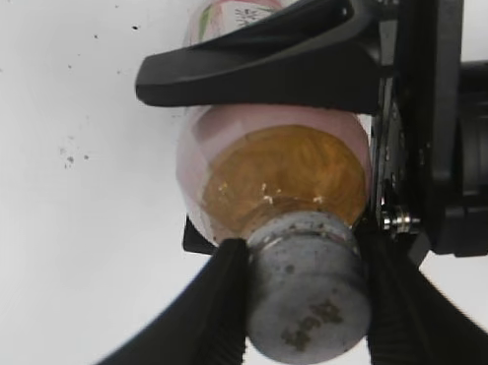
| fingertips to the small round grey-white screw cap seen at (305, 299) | 1.9 centimetres |
